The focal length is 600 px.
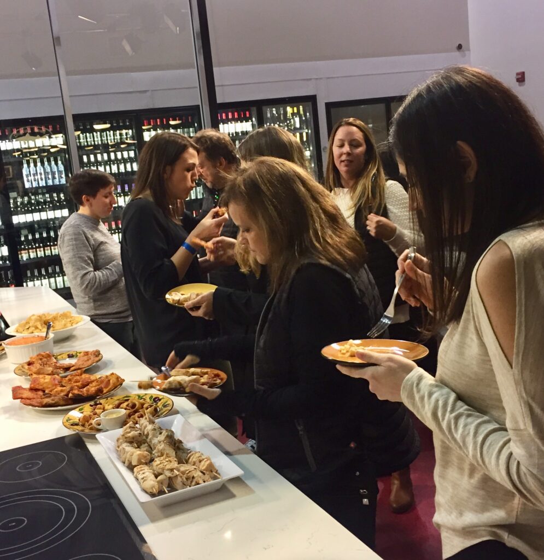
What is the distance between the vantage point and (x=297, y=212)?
5.10 ft

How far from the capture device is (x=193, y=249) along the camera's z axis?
8.26 feet

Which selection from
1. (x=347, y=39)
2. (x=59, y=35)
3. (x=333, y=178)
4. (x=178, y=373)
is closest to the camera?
(x=178, y=373)

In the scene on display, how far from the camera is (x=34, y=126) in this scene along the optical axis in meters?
5.10

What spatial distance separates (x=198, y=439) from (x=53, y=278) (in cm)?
462

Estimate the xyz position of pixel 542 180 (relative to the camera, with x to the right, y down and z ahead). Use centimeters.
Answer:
(42, -15, 93)

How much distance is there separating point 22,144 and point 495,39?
4467 mm

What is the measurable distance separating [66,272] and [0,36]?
8.98 feet

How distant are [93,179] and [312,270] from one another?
7.79 feet

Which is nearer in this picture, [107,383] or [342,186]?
[107,383]

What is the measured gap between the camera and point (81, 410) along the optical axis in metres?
1.68

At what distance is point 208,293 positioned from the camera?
218 centimetres

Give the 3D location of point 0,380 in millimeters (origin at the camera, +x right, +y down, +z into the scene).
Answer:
(-981, 365, 2184)

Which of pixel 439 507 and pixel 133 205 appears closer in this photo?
pixel 439 507

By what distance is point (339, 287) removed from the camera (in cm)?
146

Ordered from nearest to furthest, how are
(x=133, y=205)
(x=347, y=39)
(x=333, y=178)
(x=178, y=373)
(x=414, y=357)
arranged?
(x=414, y=357) < (x=178, y=373) < (x=133, y=205) < (x=333, y=178) < (x=347, y=39)

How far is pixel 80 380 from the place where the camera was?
1.87m

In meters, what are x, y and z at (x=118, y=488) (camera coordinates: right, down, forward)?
(-0.33, 0.45, 1.30)

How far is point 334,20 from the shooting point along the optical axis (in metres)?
6.00

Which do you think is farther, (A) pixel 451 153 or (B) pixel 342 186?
(B) pixel 342 186

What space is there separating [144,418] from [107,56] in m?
4.53

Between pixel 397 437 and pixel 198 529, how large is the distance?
0.86 metres

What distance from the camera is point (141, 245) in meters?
2.43
